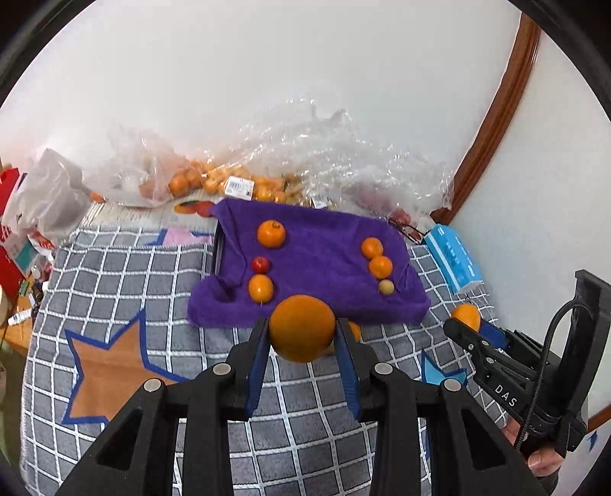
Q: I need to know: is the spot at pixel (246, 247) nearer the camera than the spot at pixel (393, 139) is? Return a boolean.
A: True
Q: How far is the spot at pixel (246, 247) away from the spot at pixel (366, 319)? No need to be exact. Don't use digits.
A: Twenty-one centimetres.
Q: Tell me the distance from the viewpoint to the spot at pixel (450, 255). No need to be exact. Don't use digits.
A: Forty-three centimetres.
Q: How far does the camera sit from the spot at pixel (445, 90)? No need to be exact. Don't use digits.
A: Thirty-eight centimetres.
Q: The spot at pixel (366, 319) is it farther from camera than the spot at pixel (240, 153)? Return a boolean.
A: False
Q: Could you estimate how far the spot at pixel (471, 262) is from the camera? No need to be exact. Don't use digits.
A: Forty-two centimetres.
